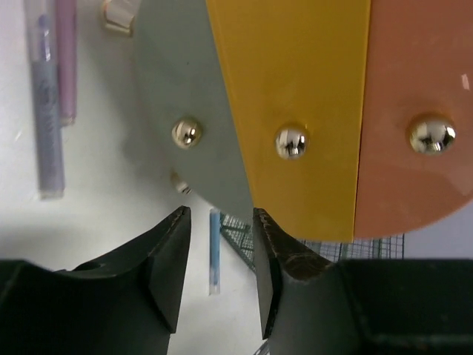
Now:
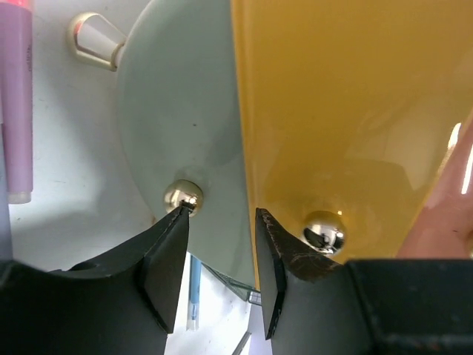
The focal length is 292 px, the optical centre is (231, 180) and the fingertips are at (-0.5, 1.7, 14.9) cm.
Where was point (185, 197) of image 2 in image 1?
[187, 131]
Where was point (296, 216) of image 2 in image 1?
[270, 132]
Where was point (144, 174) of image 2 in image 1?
[156, 116]
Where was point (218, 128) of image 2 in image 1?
[203, 62]
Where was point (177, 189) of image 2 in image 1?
[180, 124]
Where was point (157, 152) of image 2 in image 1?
[164, 92]
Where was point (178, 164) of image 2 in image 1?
[179, 102]
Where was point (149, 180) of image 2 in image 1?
[160, 121]
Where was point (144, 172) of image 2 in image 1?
[156, 114]
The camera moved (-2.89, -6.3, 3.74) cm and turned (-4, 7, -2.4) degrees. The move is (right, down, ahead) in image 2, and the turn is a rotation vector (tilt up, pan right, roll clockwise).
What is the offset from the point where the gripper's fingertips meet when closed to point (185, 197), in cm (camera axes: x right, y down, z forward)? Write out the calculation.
Same point in image 1: (187, 131)
Lens distortion: small
Without the rotation = (187, 131) rotated by (4, -7, 2.4) degrees = (151, 105)
Shift in y = 105 - 197 = -92 px
Pixels from centre = 105 - 180 = -75 px
Depth = (focal length * move down - pixels from centre * move ahead) / shift = (292 * (-6.3) - (-75) * 3.74) / (-92) = (-1839.6 - (-280.5)) / (-92) = -1559.1 / (-92) = 16.9 cm
Right of the camera = (x - centre x) * depth / focal length = (185 - 231) * 16.9 / 292 = -2.7 cm
Down from the camera = (y - centre y) * depth / focal length = (197 - 180) * 16.9 / 292 = 1.0 cm
From the fingertips = (right, down, depth) - fingertips = (-2.7, 1.0, 16.9) - (-0.5, 1.7, 14.9) = (-2.2, -0.7, 2.0) cm
Is that point where the fingertips would close? no
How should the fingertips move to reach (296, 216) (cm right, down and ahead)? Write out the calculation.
Same point in image 1: (270, 132)
Lens distortion: small
Without the rotation = (270, 132) rotated by (4, -7, 2.4) degrees = (237, 112)
Shift in y = 112 - 216 = -104 px
Pixels from centre = 112 - 180 = -68 px
Depth = (focal length * move down - pixels from centre * move ahead) / shift = (292 * (-6.3) - (-68) * 3.74) / (-104) = (-1839.6 - (-254.32)) / (-104) = -1585.28 / (-104) = 15.2 cm
Right of the camera = (x - centre x) * depth / focal length = (296 - 231) * 15.2 / 292 = 3.4 cm
Down from the camera = (y - centre y) * depth / focal length = (216 - 180) * 15.2 / 292 = 1.9 cm
From the fingertips = (right, down, depth) - fingertips = (3.4, 1.9, 15.2) - (-0.5, 1.7, 14.9) = (3.9, 0.2, 0.3) cm
Is that point where the fingertips would close? maybe
